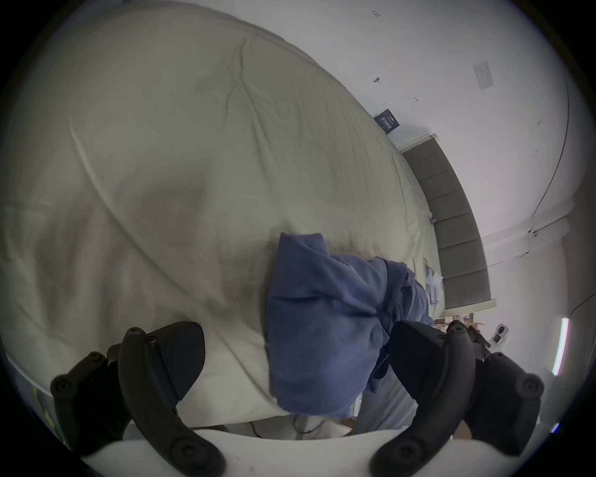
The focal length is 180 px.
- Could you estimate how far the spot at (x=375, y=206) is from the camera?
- About 32.4 centimetres.
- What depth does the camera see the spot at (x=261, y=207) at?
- The camera is 14.6 centimetres from the spot at (x=261, y=207).
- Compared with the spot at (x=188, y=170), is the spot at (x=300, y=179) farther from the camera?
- yep
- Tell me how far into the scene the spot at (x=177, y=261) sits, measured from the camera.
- Somewhere near 9.2 centimetres.
